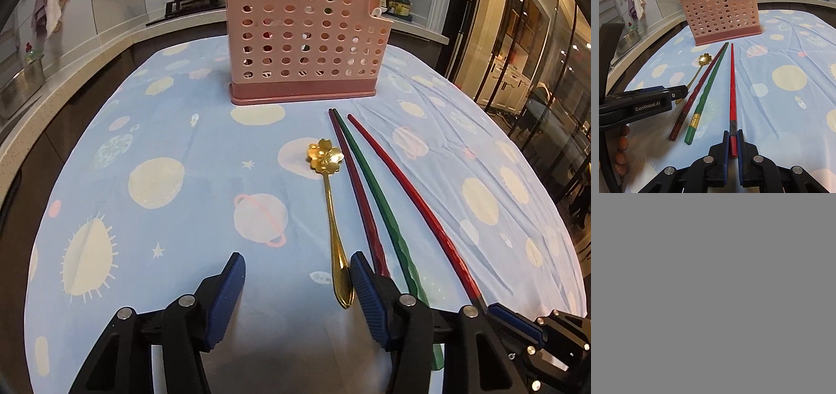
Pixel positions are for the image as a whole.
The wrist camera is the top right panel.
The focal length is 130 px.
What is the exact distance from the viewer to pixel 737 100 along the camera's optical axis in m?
0.156

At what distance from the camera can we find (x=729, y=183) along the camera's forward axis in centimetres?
9.4

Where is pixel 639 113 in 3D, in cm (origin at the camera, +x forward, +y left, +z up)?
(9.8, 7.2, -1.4)

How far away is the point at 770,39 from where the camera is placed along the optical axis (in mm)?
246

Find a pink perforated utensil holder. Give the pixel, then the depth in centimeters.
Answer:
(721,13), 25.8 centimeters

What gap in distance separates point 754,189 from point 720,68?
0.187 m

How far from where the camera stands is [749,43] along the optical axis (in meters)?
0.255

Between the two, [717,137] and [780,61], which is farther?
[780,61]

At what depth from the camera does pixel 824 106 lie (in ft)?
0.354

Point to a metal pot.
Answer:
(629,40)

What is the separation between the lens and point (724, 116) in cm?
14.5

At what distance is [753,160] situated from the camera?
0.232 ft

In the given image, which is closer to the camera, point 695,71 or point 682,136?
point 682,136

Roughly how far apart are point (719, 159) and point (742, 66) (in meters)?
0.158

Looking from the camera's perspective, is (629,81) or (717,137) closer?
(717,137)

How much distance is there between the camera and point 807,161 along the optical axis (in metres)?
0.081

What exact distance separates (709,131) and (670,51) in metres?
0.345

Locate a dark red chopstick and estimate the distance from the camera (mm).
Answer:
(700,86), 196 mm

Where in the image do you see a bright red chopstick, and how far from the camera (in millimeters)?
(732, 88), 168 millimeters

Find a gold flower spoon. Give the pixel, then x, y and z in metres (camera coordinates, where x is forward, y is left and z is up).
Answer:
[700, 64], at (0.246, 0.035, 0.064)

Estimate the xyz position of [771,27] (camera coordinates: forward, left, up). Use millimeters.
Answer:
(299, -147, 200)

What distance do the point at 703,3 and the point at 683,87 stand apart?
217mm
